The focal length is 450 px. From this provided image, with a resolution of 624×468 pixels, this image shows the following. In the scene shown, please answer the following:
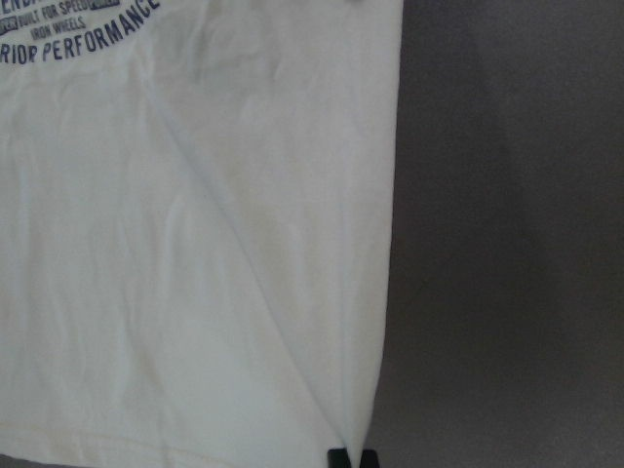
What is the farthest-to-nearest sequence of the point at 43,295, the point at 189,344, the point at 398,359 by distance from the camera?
the point at 43,295 > the point at 189,344 > the point at 398,359

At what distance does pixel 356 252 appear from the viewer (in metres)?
0.181

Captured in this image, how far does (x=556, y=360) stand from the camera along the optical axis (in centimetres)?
19.2

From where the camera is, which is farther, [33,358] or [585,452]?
[33,358]

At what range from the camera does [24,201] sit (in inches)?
9.99

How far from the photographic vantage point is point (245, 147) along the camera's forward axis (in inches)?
8.51

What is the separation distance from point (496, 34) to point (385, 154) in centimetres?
6.8

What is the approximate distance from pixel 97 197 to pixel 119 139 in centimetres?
3.4

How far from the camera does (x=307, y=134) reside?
0.208m

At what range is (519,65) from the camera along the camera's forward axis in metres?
0.186

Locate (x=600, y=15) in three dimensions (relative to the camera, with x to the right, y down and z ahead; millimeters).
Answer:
(114, -86, 178)

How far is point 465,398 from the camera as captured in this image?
0.204m

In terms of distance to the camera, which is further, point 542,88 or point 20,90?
point 20,90

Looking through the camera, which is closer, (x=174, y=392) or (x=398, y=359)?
(x=398, y=359)

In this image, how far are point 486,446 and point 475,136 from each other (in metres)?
0.138

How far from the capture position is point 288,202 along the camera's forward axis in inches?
8.28

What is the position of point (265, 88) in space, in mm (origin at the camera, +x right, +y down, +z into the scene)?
(-22, -68, 212)

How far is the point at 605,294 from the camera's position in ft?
0.608

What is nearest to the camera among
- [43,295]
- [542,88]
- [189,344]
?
[542,88]

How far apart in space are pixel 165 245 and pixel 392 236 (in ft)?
0.380

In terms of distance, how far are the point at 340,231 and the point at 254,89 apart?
0.081 meters

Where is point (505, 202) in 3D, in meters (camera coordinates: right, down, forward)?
(0.082, -0.013, 0.192)

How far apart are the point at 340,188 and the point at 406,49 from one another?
2.65 inches
